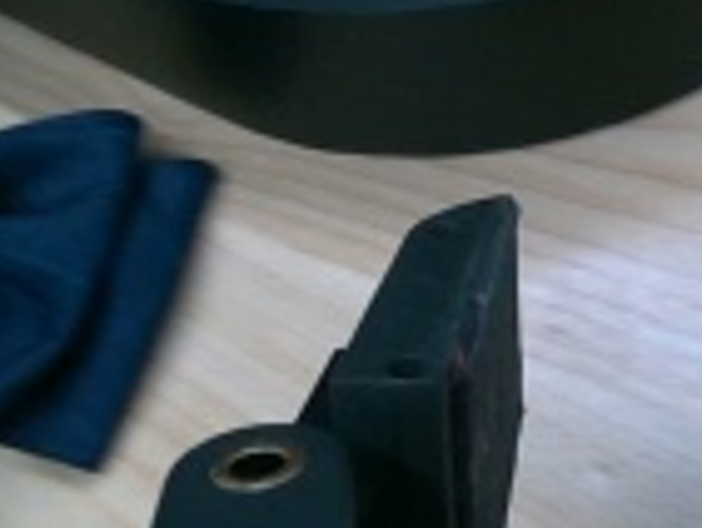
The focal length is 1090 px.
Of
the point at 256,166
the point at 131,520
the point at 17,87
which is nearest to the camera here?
the point at 131,520

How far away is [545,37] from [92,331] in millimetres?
71

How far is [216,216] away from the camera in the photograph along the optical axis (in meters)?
0.17

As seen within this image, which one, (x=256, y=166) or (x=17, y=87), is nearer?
(x=256, y=166)

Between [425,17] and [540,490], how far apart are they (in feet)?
0.20

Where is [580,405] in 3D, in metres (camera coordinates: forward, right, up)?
(0.134, 0.029, -0.018)

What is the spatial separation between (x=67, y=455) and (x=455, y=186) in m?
0.06

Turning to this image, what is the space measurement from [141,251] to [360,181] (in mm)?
32

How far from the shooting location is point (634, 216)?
14.6 centimetres

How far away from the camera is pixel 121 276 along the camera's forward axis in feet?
0.52

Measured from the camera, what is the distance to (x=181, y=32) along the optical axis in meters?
0.16

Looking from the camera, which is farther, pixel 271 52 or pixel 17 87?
pixel 17 87

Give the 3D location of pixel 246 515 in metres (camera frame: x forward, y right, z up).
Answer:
(0.067, -0.006, -0.015)

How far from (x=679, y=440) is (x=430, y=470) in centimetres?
6.4

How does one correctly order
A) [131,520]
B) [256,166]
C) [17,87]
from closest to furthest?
1. [131,520]
2. [256,166]
3. [17,87]

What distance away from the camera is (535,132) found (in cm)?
15.5

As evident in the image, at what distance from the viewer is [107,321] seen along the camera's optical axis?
0.511 feet

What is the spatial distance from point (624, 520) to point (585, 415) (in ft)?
0.05

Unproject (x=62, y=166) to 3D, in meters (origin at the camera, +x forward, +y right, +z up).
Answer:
(0.166, -0.039, 0.014)

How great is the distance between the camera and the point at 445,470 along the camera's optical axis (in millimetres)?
73

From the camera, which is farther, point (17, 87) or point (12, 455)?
point (17, 87)

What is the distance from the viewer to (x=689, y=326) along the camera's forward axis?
0.13 meters

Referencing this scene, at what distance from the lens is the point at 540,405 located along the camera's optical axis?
0.445ft
